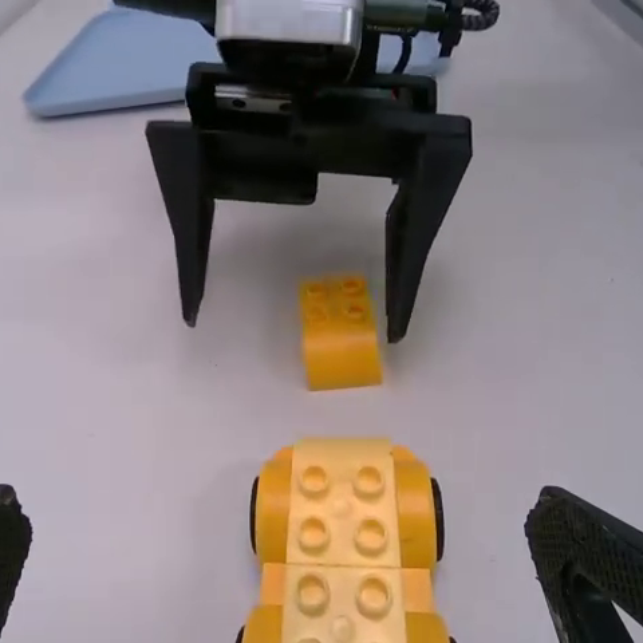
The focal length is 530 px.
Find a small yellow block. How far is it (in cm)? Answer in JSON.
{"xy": [340, 348], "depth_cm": 22.0}
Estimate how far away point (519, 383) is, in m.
0.220
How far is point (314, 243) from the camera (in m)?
0.299
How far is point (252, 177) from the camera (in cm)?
24.3
